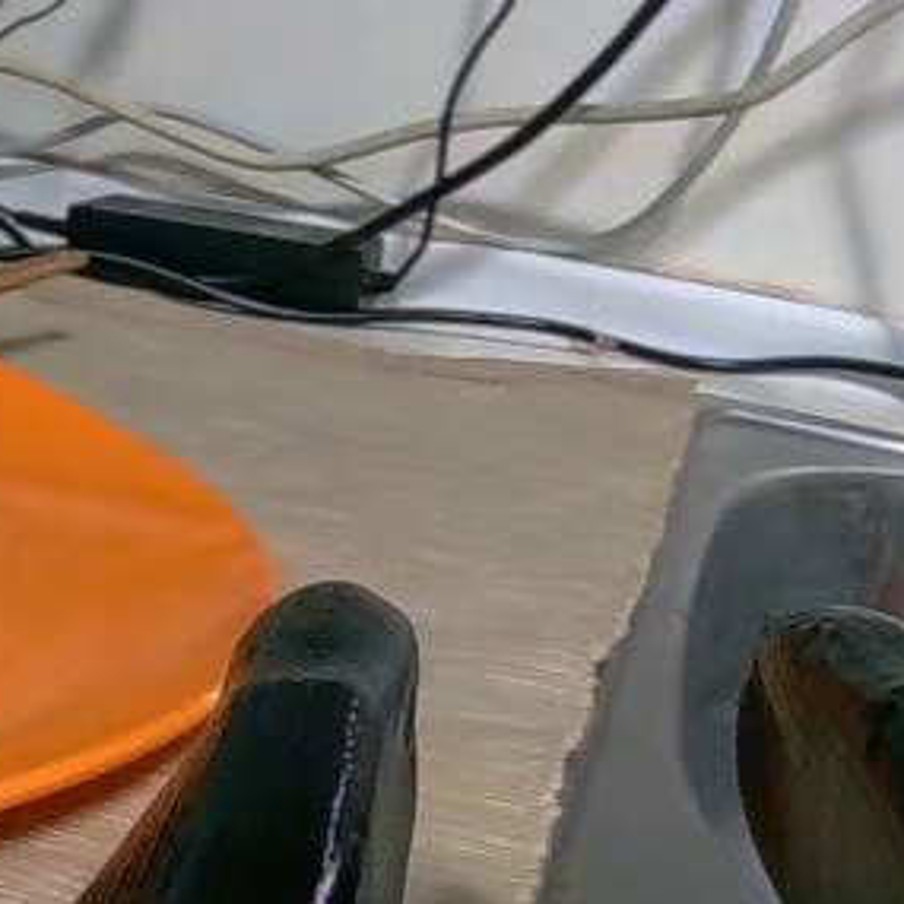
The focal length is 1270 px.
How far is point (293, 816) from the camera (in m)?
0.067
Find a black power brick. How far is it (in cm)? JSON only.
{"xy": [290, 264], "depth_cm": 55.3}
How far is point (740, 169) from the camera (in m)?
0.561
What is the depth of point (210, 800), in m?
0.069
